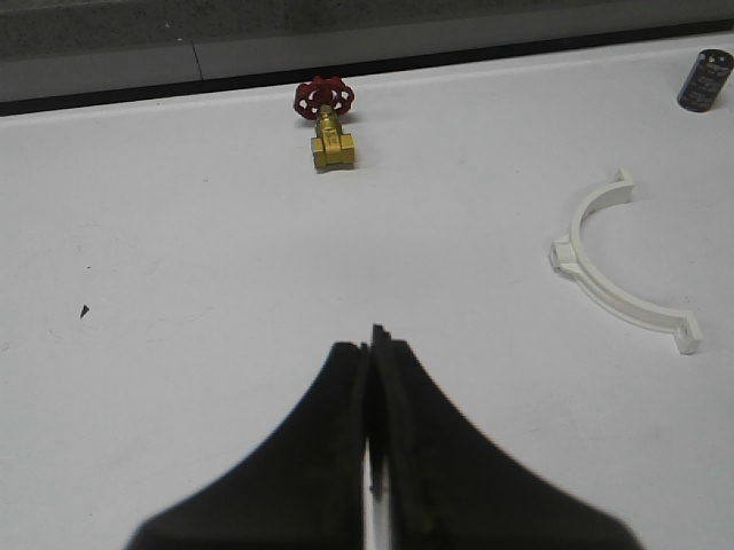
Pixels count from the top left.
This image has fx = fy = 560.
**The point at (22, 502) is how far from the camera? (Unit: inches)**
Maybe 12.2 inches.

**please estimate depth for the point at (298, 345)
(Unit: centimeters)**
Approximately 36.7 centimeters.

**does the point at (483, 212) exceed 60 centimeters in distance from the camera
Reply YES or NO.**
NO

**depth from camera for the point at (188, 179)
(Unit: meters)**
Maybe 0.462 meters.

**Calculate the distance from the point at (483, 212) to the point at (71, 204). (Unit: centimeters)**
I get 32.3 centimeters.

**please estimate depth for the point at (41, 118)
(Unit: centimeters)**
Estimated at 51.0 centimeters.

